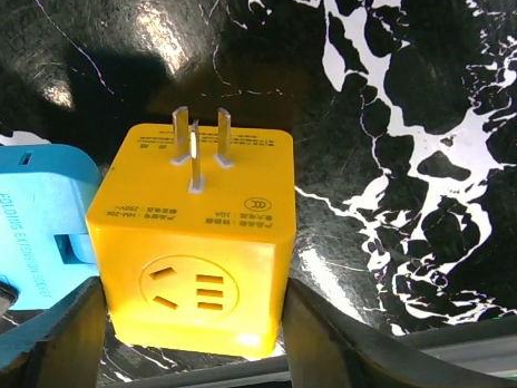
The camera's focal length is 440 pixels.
Is it accurate to tell a viewer of this photo that the yellow cube socket sits on the right side of the blue block at x=6, y=209?
yes
Would moving the blue block at x=6, y=209 rightward in the camera view bring it horizontally closer to the yellow cube socket?
yes
